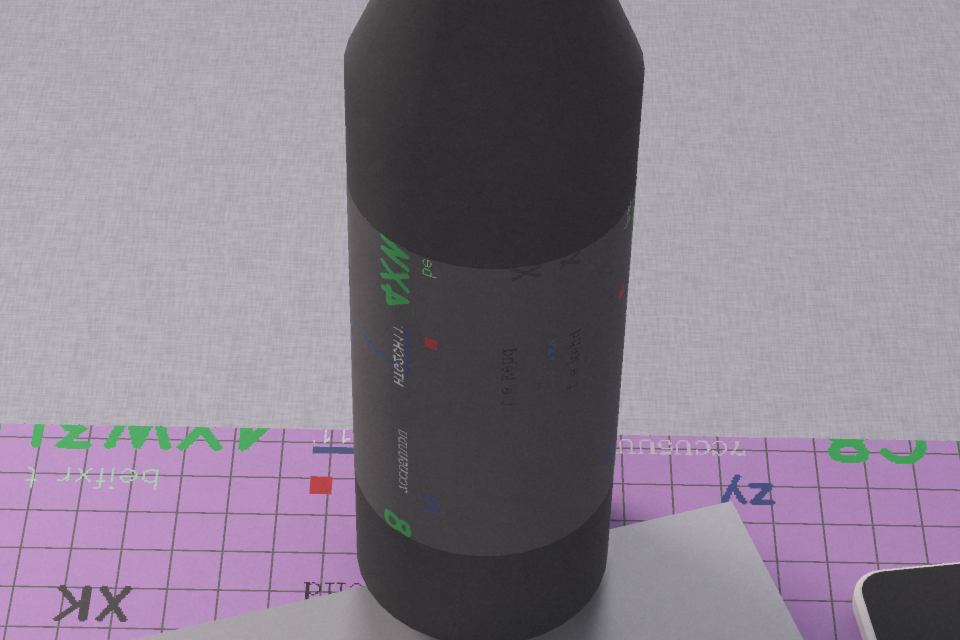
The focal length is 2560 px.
I need to know if the point at (33, 18) is closer than 480 cm to the camera. Yep.
Estimate the distance from the camera to the point at (471, 348). It's 66 cm away.
Say how much deeper the point at (344, 324) sits than the point at (377, 426). Close to 148 cm.
What's the depth of the point at (636, 423) in this frame? Looks like 211 cm.
How far back from the lens is the point at (839, 340)? Looks like 218 cm.
The point at (327, 65) — depth? 244 cm or so.
What distance is there between the point at (636, 423) and the point at (33, 18)? Roughly 78 cm.
